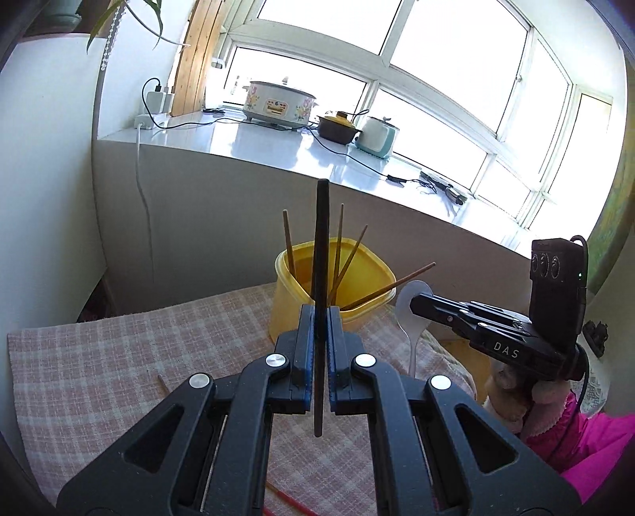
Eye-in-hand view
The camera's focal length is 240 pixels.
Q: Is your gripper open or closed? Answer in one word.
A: Closed
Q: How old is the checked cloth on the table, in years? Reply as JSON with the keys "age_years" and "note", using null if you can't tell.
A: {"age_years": null, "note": "I can't tell the cloth's age from a photo."}
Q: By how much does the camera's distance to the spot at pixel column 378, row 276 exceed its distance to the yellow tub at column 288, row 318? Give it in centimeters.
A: 5.4 centimeters.
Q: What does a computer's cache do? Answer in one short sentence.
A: It keeps recently or often used data close at hand so it can be fetched faster.
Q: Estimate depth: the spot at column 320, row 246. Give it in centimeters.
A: 10.9 centimeters.
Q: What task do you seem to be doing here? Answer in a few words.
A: Putting sticks into a container
